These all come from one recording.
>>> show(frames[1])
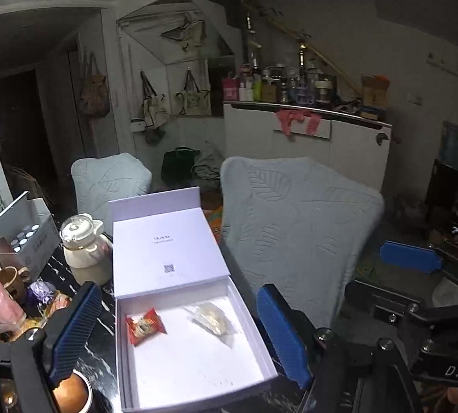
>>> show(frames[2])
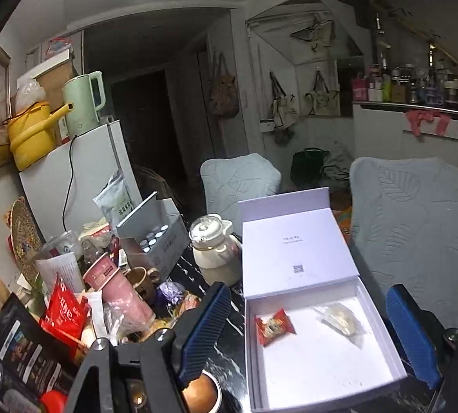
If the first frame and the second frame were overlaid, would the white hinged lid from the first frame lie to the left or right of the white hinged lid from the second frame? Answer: Left
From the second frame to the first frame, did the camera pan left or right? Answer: Right
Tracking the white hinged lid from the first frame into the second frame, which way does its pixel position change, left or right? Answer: Right
